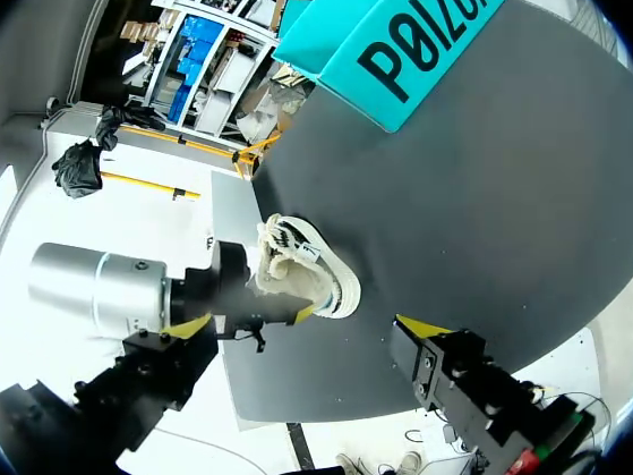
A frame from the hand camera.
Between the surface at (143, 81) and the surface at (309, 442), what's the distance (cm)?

~390.0 cm

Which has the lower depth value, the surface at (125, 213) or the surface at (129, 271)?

That's the surface at (129, 271).

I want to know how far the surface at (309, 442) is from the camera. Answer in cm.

Somewhere near 127.8 cm.

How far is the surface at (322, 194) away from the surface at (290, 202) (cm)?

roughly 10.6 cm

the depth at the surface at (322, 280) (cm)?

33.2 cm from the camera.

